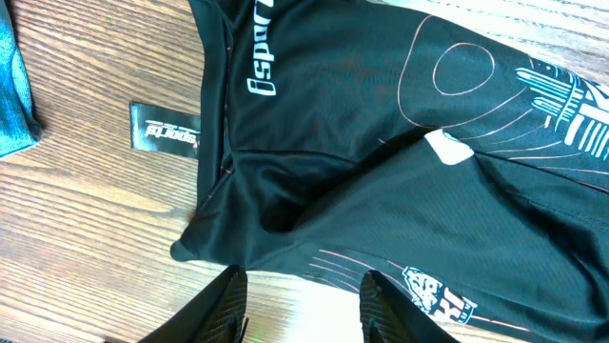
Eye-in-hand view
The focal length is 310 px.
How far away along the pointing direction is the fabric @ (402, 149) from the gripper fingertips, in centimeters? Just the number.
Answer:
8.6
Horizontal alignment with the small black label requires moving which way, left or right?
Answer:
left
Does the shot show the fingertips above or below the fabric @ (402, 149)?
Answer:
below
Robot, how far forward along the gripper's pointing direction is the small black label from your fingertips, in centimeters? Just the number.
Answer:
11.2
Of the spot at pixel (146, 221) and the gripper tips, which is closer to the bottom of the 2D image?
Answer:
the gripper tips
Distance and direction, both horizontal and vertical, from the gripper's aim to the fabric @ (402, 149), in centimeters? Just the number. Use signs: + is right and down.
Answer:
5.4, -0.9
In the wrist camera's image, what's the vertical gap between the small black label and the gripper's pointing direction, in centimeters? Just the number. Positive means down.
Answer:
-1.2
